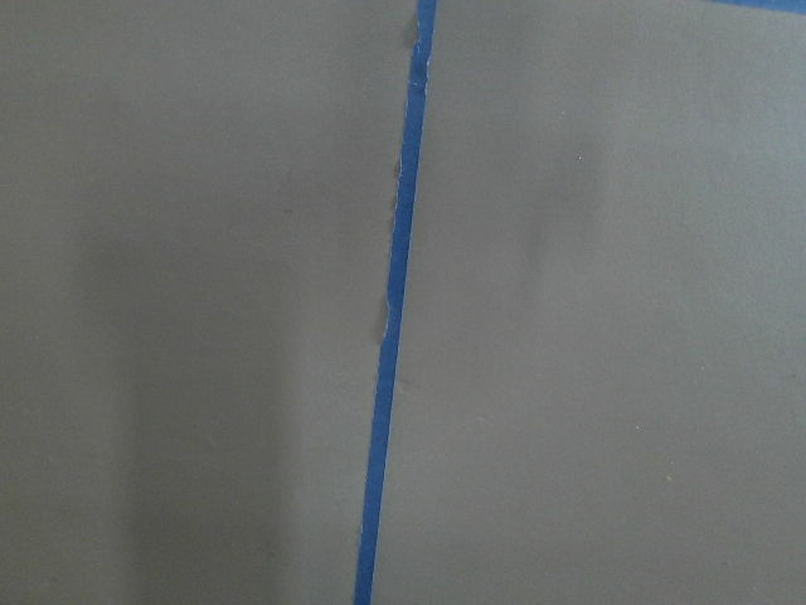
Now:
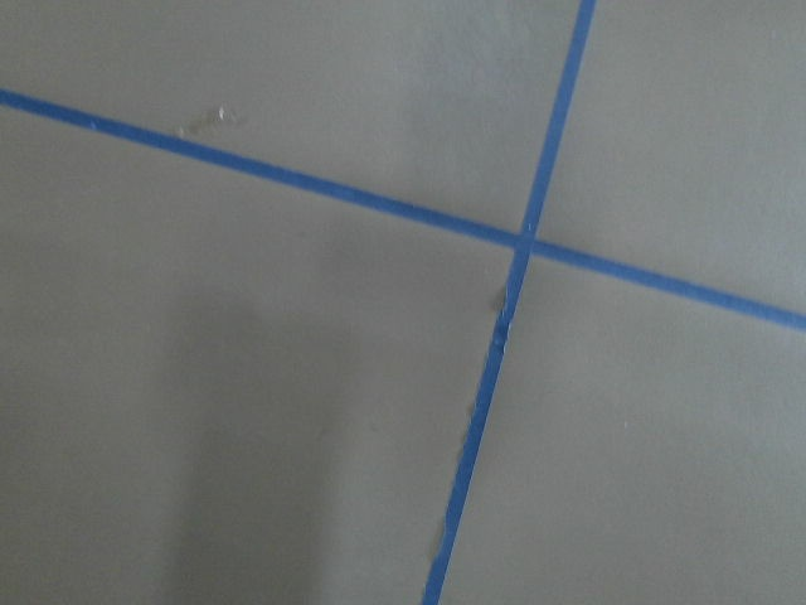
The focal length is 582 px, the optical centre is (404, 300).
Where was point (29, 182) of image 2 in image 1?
out of view
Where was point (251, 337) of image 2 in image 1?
[125, 125]
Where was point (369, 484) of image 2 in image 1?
[296, 272]
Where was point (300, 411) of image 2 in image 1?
[201, 203]
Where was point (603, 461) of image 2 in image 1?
[557, 205]
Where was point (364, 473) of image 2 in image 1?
[288, 260]
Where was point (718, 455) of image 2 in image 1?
[688, 177]
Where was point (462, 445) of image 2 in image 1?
[394, 212]
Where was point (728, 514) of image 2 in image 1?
[704, 242]
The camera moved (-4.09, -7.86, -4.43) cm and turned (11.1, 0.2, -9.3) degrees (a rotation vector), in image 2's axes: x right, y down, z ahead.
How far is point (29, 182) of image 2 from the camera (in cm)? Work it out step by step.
Same point in image 1: out of view, so can't triangulate
Estimated depth: about 37.2 cm
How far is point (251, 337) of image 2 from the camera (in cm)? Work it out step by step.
Same point in image 1: (125, 125)
Lens distortion: small
Without the rotation = (125, 125) rotated by (-11.1, -0.2, 9.3) degrees = (157, 201)
Parallax in y = 201 - 337 = -136 px
Pixels from centre = 201 - 300 = -99 px
Depth = (focal length * move down - pixels from centre * move ahead) / parallax = (582 * (-7.86) - (-99) * (-4.43)) / (-136) = (-4574.52 - 438.57) / (-136) = -5013.09 / (-136) = 36.9 cm
